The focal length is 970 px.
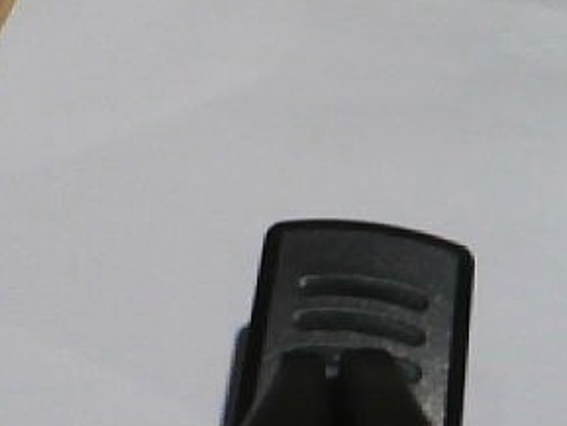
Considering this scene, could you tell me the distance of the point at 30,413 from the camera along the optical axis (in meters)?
0.20

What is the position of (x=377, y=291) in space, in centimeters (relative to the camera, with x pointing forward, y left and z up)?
(13.0, -1.3, -1.1)

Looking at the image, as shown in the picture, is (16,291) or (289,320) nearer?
(289,320)

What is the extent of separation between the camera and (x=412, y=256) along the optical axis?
0.427 feet

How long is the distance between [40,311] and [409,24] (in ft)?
0.36

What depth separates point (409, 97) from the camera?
23.1cm

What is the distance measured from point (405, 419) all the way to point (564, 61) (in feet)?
0.53

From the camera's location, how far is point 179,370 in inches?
7.96

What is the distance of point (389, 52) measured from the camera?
0.24 metres

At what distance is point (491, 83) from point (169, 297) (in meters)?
0.09

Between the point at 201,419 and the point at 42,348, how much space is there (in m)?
0.04

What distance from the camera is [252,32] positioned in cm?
23.9

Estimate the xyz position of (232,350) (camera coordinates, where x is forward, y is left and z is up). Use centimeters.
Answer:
(20.3, 1.1, -2.9)

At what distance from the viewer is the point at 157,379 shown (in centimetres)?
20.1

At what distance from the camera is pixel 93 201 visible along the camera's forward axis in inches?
8.65

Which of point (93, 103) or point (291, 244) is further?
point (93, 103)
